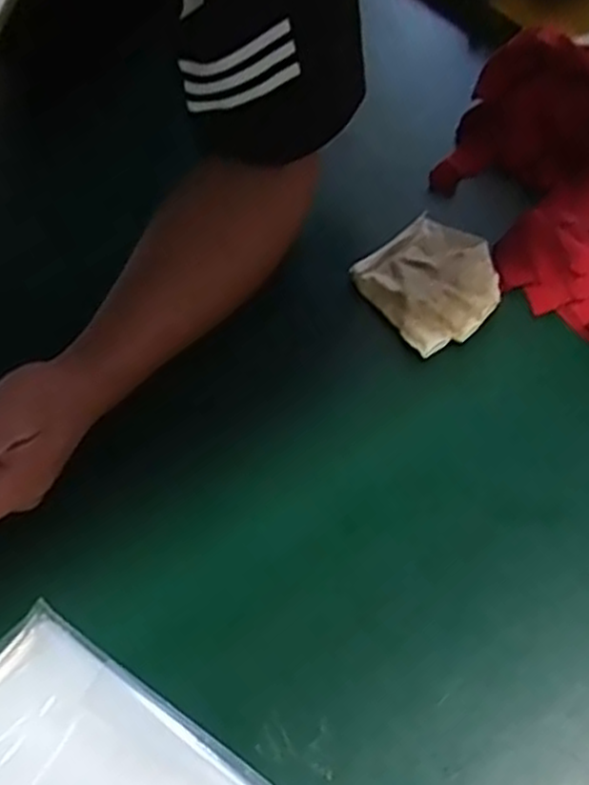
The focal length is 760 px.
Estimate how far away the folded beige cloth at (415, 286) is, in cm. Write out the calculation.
Edge pixels: (392, 238), (477, 330)
Real size ≈ 9.6 cm
Size in the image = sqrt((477 - 392)^2 + (330 - 238)^2) = 125 px
Depth = focal length * real size / size in the image = 760 * 9.6 / 125 = 58.4 cm
